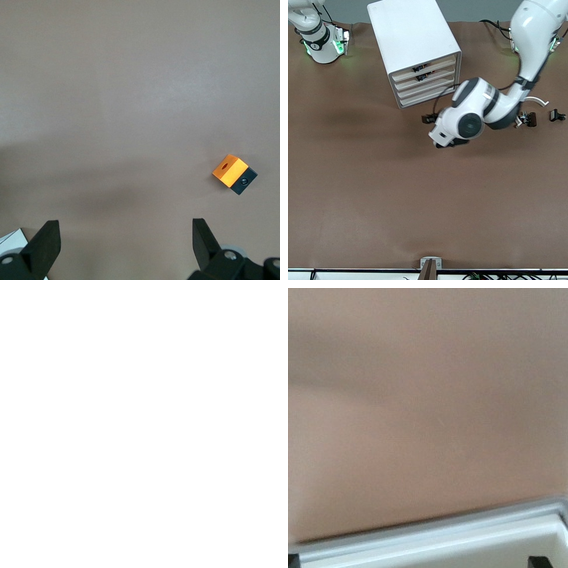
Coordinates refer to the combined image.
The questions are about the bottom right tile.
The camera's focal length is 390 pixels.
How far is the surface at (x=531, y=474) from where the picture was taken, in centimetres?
Roughly 34.6 centimetres.

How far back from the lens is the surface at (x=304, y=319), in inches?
Roughly 9.2 inches.

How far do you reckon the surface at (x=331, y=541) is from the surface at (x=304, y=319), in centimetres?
Roughly 22.2 centimetres.

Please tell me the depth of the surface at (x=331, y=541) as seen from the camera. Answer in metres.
Roughly 0.370 metres.

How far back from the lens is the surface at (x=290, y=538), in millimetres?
Roughly 369 millimetres.

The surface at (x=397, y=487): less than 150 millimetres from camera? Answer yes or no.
No.

